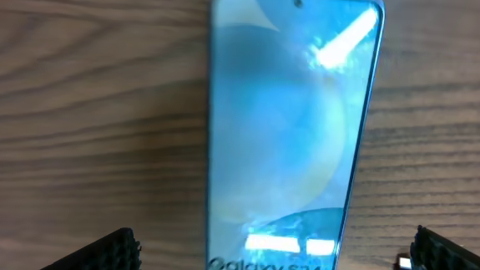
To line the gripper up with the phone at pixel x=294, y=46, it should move 1.2 centimeters to the right and 6.0 centimeters up.
